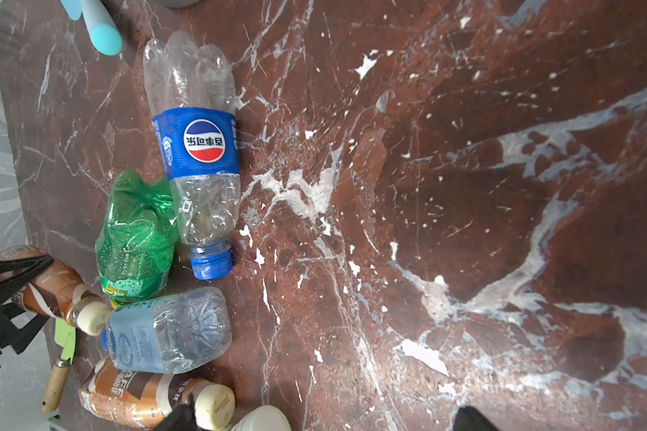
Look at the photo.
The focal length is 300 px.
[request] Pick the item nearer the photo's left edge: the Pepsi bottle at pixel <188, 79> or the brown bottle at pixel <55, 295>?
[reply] the brown bottle
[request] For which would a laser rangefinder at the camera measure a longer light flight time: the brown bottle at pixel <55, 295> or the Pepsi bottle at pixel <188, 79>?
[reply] the brown bottle
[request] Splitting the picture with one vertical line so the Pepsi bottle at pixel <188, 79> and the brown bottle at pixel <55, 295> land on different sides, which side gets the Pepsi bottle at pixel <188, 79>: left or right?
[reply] right
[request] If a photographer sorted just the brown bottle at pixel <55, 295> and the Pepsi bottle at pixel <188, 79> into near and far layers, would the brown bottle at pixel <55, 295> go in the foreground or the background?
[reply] the background
